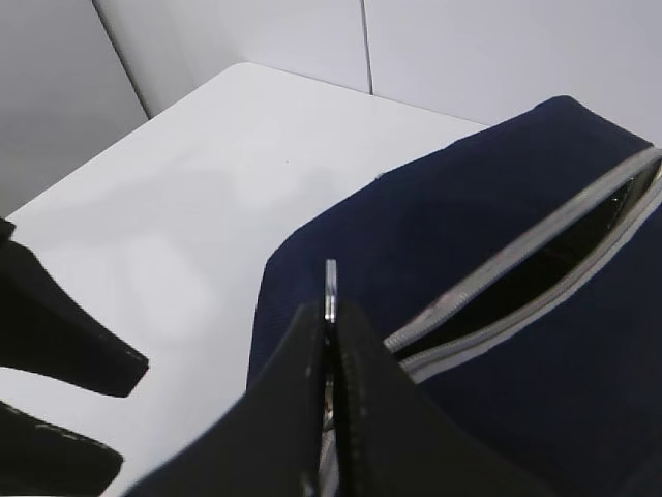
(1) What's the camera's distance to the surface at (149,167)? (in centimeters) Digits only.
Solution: 63.8
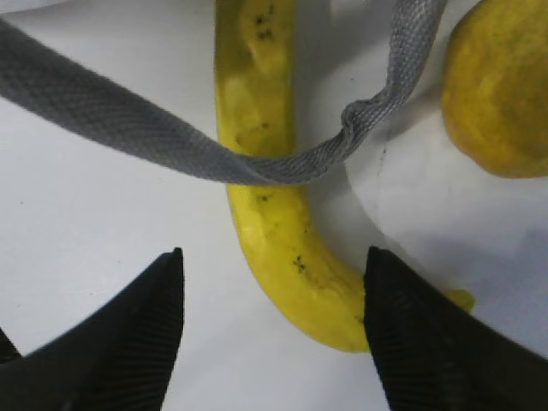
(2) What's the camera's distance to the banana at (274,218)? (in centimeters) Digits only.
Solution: 16.9
